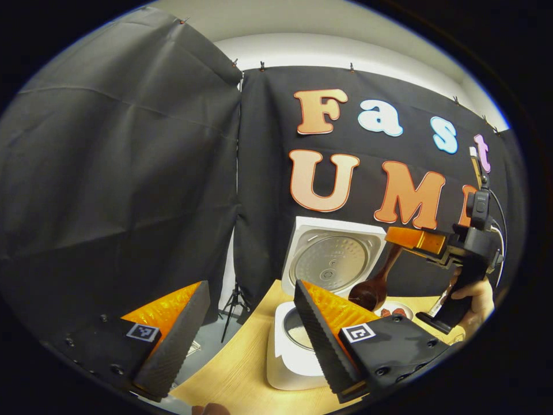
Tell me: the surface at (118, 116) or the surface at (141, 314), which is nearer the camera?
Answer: the surface at (141, 314)
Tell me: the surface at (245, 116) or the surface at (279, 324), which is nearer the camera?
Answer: the surface at (279, 324)
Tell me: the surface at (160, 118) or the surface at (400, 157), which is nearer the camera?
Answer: the surface at (160, 118)
